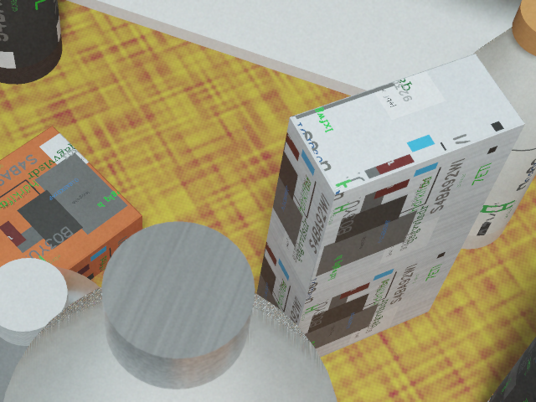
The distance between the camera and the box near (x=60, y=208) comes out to 0.540m.
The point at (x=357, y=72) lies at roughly 0.627m from the camera.
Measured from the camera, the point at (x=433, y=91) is 0.418m away.
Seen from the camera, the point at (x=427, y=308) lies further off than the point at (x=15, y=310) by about 0.168m.
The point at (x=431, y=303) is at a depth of 0.551m.
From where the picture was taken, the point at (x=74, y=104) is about 0.608m away.
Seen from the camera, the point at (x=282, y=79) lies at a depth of 0.632m.
